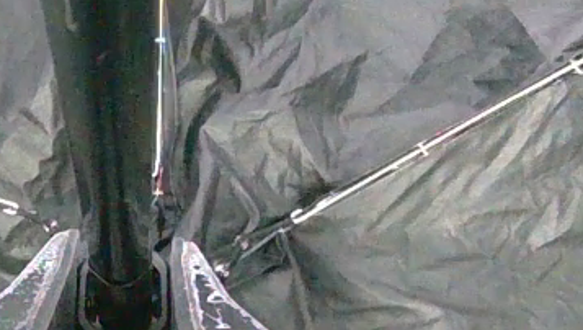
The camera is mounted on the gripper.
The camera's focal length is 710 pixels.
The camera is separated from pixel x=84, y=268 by 12 centimetres.
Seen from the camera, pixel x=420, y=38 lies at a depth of 36 centimetres.
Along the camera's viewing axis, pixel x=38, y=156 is 31 centimetres out.
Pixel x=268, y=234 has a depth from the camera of 30 centimetres.
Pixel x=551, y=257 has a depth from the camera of 32 centimetres.
